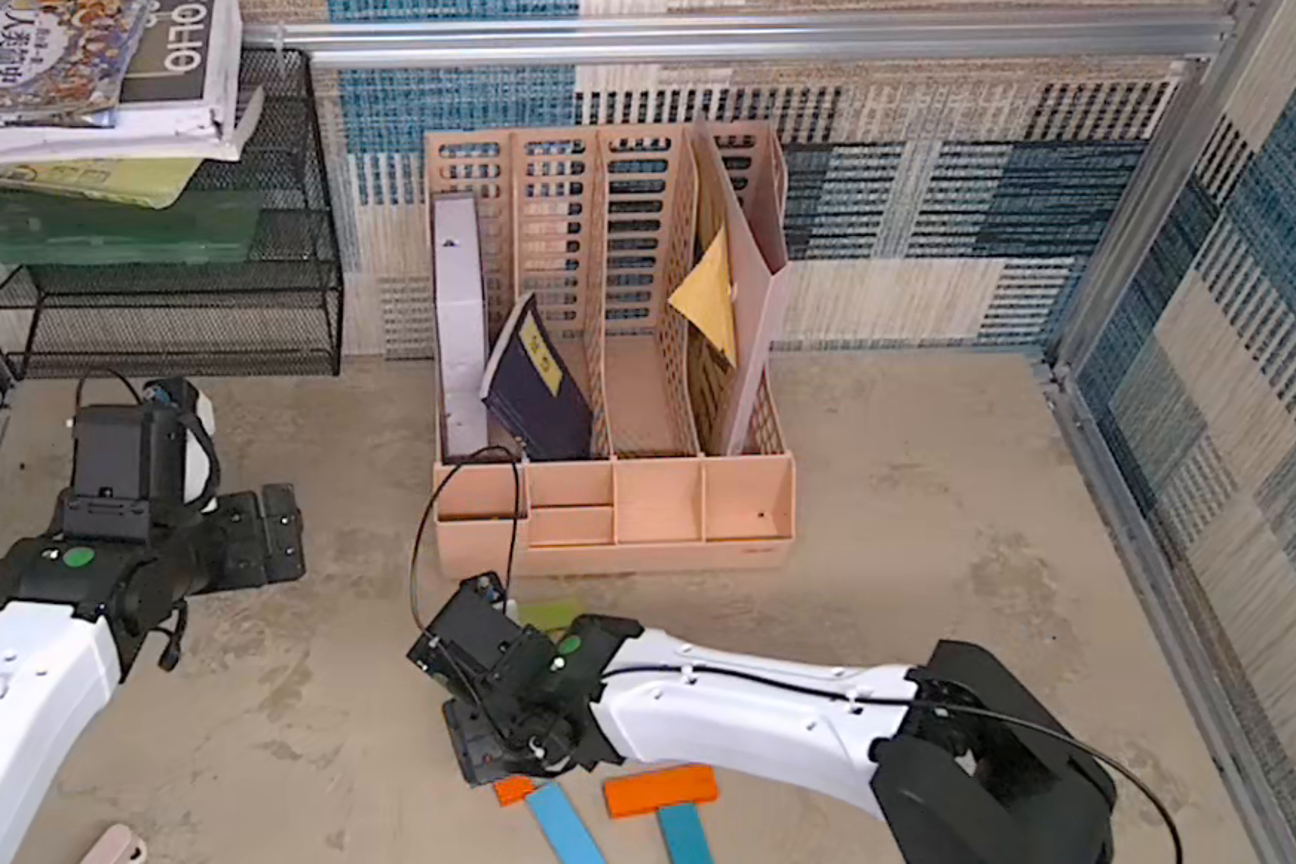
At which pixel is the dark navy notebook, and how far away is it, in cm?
(530, 383), 106.6 cm
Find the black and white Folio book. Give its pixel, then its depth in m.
(187, 98), 0.808 m
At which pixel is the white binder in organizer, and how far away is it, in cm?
(457, 216), 106.5 cm
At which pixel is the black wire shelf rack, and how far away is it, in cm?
(276, 315), 121.9 cm
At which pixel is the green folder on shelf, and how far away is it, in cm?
(43, 224), 99.2 cm
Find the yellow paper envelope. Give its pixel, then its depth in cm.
(702, 296), 92.5 cm
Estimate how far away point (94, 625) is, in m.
0.56
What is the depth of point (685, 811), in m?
0.92
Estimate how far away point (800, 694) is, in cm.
56.1
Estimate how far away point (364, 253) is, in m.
1.16
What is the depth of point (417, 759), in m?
0.94
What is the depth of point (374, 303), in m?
1.21
